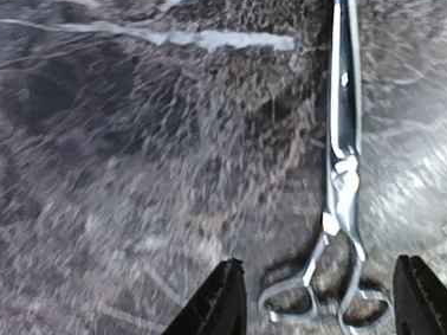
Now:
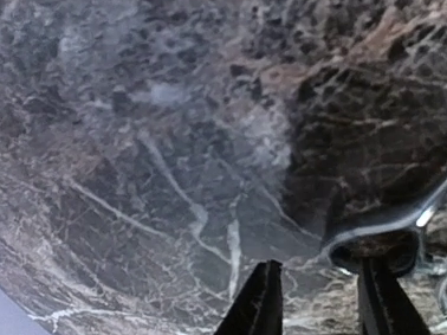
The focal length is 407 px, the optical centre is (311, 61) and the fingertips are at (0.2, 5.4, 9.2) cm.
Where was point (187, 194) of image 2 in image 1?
[180, 297]
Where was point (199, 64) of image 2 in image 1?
[168, 223]
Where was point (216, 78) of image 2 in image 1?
[179, 229]
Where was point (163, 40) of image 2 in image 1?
[147, 214]
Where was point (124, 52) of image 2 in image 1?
[127, 223]
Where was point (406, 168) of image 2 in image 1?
[290, 253]
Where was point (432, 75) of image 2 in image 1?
[283, 206]
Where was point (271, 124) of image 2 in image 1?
[213, 247]
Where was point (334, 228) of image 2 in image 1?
[262, 290]
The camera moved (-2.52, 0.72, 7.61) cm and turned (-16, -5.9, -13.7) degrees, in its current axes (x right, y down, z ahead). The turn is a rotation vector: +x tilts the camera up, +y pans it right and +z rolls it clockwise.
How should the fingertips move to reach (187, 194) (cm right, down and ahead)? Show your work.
Match in image 1: (180, 297)
Lens distortion: too large to triangulate
Estimated depth ≈ 10.2 cm
Right of the camera ≈ -3.3 cm
Down from the camera ≈ 3.6 cm
Offset = (right, down, depth) − fingertips = (-3.3, 3.6, 10.2) − (0.2, 5.4, 9.2) = (-3.5, -1.8, 1.0) cm
Between the fingers? no
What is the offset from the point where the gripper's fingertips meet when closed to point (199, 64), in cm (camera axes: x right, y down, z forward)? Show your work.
Match in image 1: (168, 223)
Lens distortion: too large to triangulate
Estimated depth ≈ 8.3 cm
Right of the camera = (x − centre x) × depth / focal length = (199 − 311) × 8.3 / 407 = -2.3 cm
Down from the camera = (y − centre y) × depth / focal length = (64 − 61) × 8.3 / 407 = 0.1 cm
Offset = (right, down, depth) − fingertips = (-2.3, 0.1, 8.3) − (0.2, 5.4, 9.2) = (-2.5, -5.3, -0.9) cm
Between the fingers? no
